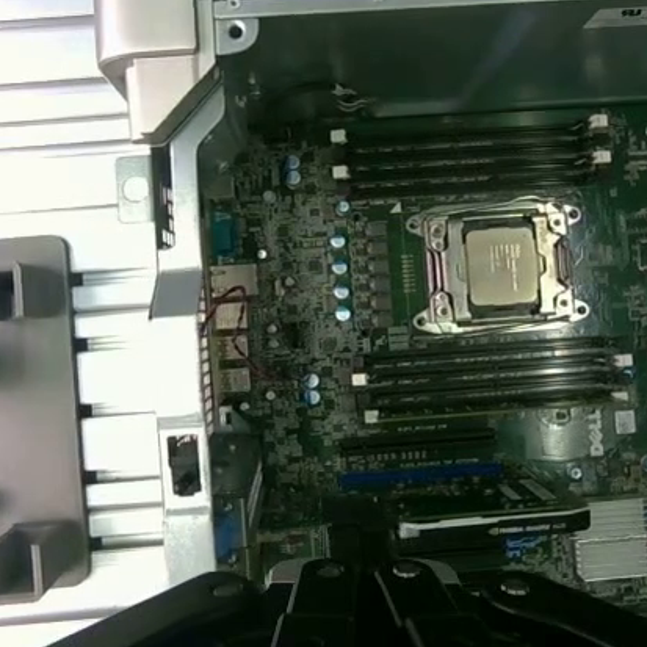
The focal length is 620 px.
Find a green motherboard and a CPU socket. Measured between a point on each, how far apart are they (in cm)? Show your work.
Green motherboard: pixel (478, 307), depth ~ 35.4 cm
CPU socket: pixel (498, 259), depth ~ 35.2 cm
Offset in the image plane ~ 3.0 cm
Depth offset = 35.4 - 35.2 = 0.2 cm
Straight-line distance = sqrt(offset in the image plane**2 + depth offset**2) = sqrt(3.0**2 + 0.2**2) = 3.0 cm
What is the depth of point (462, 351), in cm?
35.3
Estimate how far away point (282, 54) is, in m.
0.252
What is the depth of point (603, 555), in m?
0.345
